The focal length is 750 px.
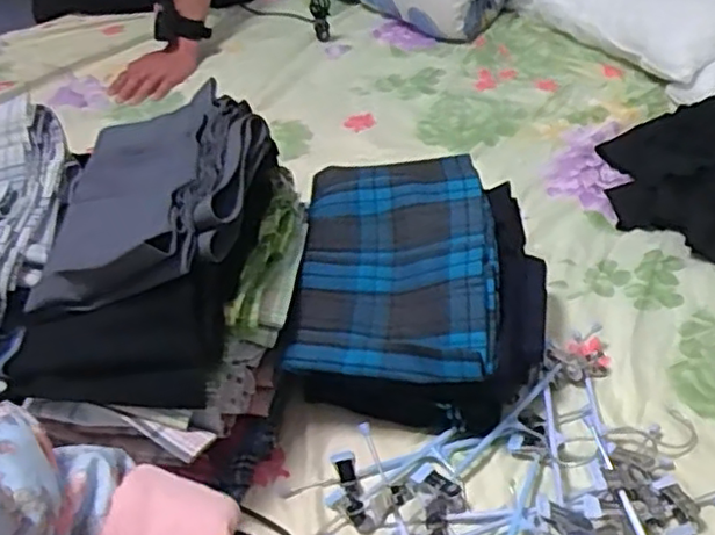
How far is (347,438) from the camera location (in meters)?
0.717

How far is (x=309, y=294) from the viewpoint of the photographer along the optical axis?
2.353ft

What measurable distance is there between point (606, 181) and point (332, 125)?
42.2 centimetres

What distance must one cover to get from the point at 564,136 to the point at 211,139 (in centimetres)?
57.7

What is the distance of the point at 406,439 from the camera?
2.338ft

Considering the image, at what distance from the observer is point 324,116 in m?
1.179

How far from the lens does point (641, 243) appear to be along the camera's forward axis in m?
0.876

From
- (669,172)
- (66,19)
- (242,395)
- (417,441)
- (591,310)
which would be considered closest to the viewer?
(242,395)

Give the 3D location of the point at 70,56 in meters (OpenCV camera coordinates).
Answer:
(-0.522, -0.384, 1.397)

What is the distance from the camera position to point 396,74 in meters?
1.247

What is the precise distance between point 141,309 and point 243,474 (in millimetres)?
193

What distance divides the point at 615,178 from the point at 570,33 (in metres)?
0.365

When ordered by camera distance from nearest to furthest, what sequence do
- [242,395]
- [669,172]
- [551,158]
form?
[242,395]
[669,172]
[551,158]

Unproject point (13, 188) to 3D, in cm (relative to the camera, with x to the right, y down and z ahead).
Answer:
(-31.8, -7.3, 71.1)

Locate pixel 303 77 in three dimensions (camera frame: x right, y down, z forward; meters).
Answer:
(-0.092, -0.325, 1.293)

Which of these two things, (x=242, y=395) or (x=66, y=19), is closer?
(x=242, y=395)

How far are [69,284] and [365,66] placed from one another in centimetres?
77.4

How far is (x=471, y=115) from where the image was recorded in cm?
112.6

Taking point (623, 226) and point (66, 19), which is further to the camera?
point (66, 19)

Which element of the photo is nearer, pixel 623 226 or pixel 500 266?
pixel 500 266

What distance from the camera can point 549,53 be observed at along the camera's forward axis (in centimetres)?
121.6

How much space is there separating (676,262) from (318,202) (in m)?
0.417

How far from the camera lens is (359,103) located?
3.969 feet
